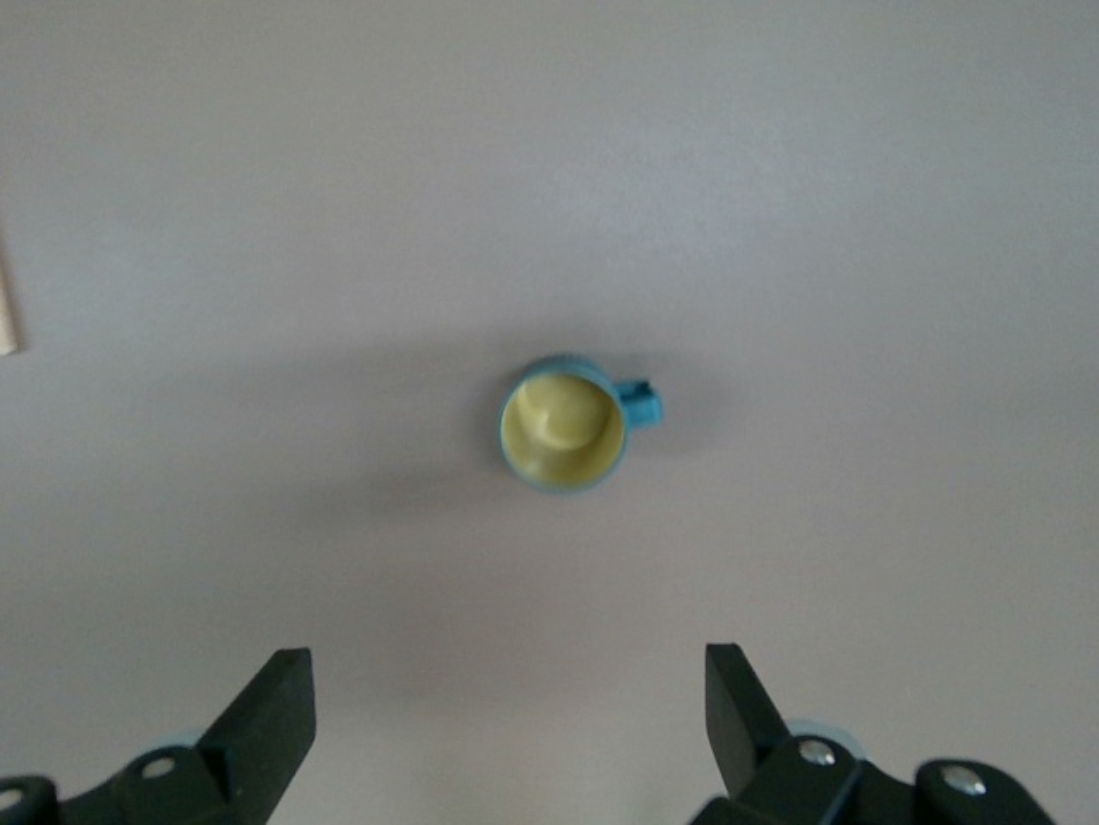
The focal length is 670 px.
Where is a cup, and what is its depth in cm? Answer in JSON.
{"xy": [567, 416], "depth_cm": 50.3}
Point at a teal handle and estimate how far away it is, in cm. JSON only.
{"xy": [643, 404], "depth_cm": 47.5}
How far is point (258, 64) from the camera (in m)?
0.471
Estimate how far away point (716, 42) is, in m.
0.458
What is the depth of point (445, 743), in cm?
58.4
